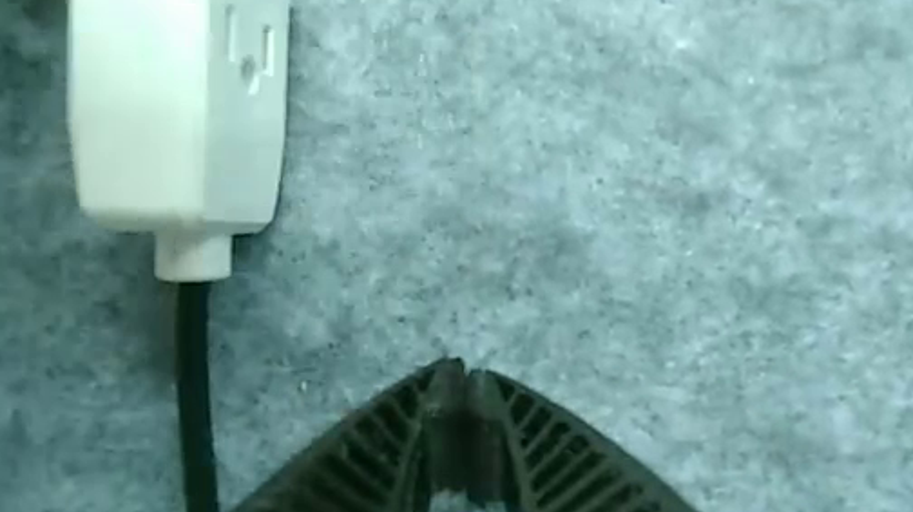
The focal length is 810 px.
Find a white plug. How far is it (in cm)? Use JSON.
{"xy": [178, 17], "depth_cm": 11.4}
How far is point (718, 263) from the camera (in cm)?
14.3
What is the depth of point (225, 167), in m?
0.12
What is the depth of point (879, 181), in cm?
14.6
